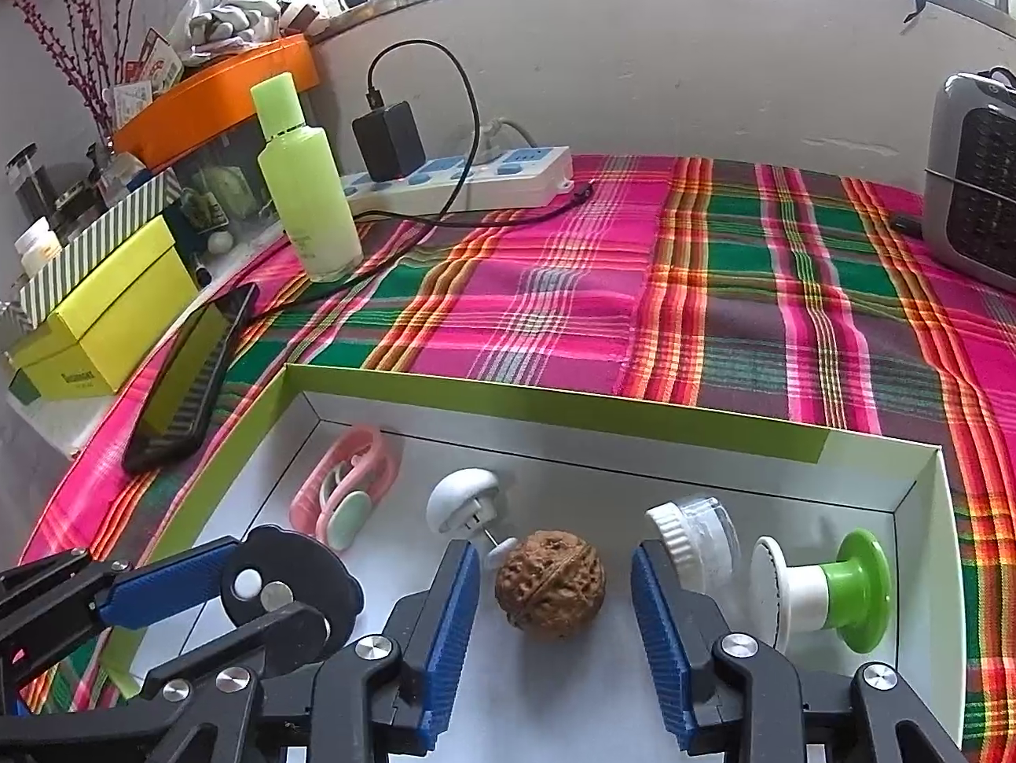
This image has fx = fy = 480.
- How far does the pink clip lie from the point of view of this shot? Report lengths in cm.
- Roughly 16.1 centimeters.
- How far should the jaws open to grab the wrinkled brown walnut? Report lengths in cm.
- Roughly 2.9 centimeters.
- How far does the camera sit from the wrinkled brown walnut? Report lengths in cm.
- Roughly 11.8 centimeters.
